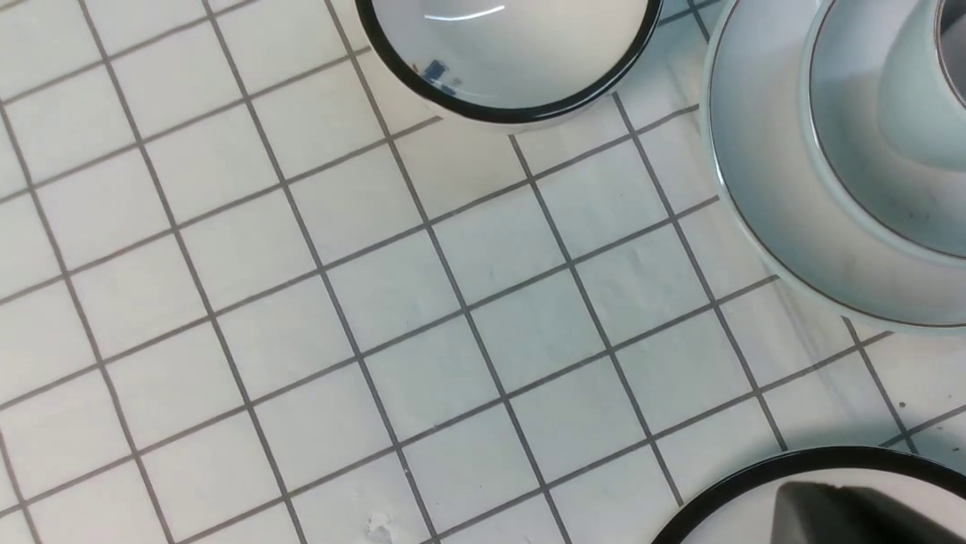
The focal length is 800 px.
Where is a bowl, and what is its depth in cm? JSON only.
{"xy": [507, 63], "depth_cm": 31.8}
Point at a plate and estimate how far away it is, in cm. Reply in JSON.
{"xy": [910, 295], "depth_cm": 31.9}
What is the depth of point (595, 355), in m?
0.326
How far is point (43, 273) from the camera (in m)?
0.327
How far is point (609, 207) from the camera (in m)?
0.333
